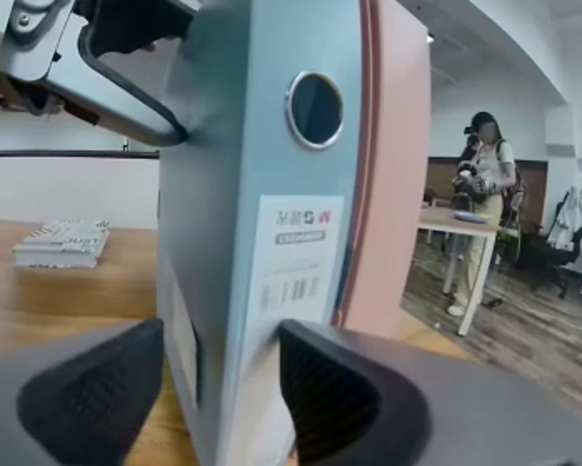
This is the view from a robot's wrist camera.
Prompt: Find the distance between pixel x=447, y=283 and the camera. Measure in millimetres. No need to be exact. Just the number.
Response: 2334

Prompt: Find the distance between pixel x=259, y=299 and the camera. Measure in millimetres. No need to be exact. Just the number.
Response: 106

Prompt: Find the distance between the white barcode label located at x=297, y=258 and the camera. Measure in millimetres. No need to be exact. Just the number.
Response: 109

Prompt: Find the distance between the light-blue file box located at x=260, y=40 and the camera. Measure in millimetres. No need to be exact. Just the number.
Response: 79

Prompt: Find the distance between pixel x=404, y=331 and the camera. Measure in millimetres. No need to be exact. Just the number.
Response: 384

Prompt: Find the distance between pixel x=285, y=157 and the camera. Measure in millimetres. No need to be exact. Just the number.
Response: 96

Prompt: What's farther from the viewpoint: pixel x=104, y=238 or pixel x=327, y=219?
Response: pixel x=104, y=238

